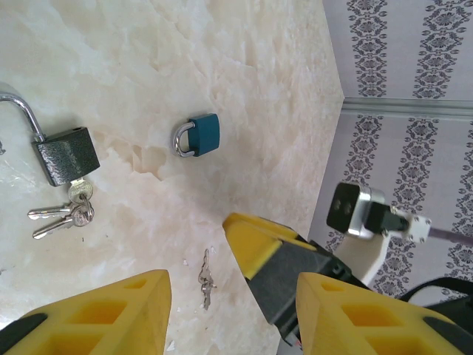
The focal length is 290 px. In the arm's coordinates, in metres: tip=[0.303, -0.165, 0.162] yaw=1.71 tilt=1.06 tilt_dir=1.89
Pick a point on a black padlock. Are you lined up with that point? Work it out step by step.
Black padlock: at (66, 154)
Where the gripper would land, going straight down: (9, 200)
Offset right in the image ≈ 0.030 m
Offset up in the image ≈ 0.023 m
Image right, in the arm's axes = (cos(yaw), sin(yaw)) = (cos(1.71), sin(1.71)) = (-0.139, 0.990)
Image up, in the arm's axes = (-sin(yaw), cos(yaw)) = (-0.990, -0.139)
Move = offset right * image right + offset up * image up = 0.030 * (-0.139, 0.990) + 0.023 * (-0.990, -0.139) = (-0.027, 0.027) m
New position = tip + move = (0.303, -0.165) + (-0.027, 0.027) = (0.276, -0.138) m
Length of the move = sqrt((-0.027)^2 + 0.027^2) = 0.038 m
Lined up (within 0.02 m)? 0.038 >= 0.02, so no
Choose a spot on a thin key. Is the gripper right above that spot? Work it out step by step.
Thin key: at (61, 211)
Where the gripper would land, going straight down: (9, 200)
Offset right in the image ≈ 0.027 m
Offset up in the image ≈ -0.016 m
Image right, in the arm's axes = (cos(yaw), sin(yaw)) = (cos(1.71), sin(1.71)) = (-0.139, 0.990)
Image up, in the arm's axes = (-sin(yaw), cos(yaw)) = (-0.990, -0.139)
Move = offset right * image right + offset up * image up = 0.027 * (-0.139, 0.990) + (-0.016) * (-0.990, -0.139) = (0.012, 0.029) m
New position = tip + move = (0.303, -0.165) + (0.012, 0.029) = (0.315, -0.136) m
Length of the move = sqrt(0.012^2 + 0.029^2) = 0.031 m
Lined up (within 0.02 m)? 0.031 >= 0.02, so no
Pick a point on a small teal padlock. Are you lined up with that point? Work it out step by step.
Small teal padlock: at (202, 129)
Where the gripper would land, going straight down: (9, 200)
Offset right in the image ≈ 0.163 m
Offset up in the image ≈ 0.025 m
Image right, in the arm's axes = (cos(yaw), sin(yaw)) = (cos(1.71), sin(1.71)) = (-0.139, 0.990)
Image up, in the arm's axes = (-sin(yaw), cos(yaw)) = (-0.990, -0.139)
Move = offset right * image right + offset up * image up = 0.163 * (-0.139, 0.990) + 0.025 * (-0.990, -0.139) = (-0.047, 0.158) m
New position = tip + move = (0.303, -0.165) + (-0.047, 0.158) = (0.256, -0.007) m
Length of the move = sqrt((-0.047)^2 + 0.158^2) = 0.165 m
Lined up (within 0.02 m)? 0.165 >= 0.02, so no
